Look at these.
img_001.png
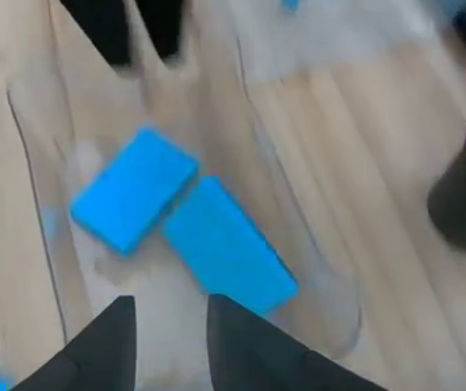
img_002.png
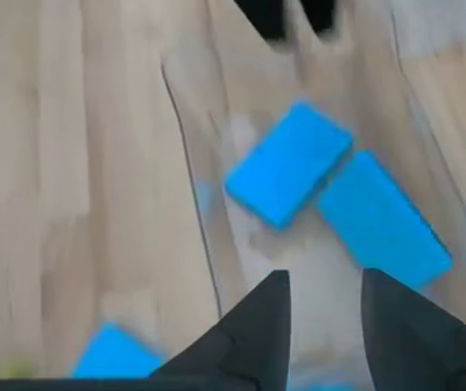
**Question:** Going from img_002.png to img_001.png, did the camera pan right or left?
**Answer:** right

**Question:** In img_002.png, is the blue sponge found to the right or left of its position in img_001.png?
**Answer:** right

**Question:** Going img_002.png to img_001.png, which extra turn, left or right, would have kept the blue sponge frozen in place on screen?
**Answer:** left

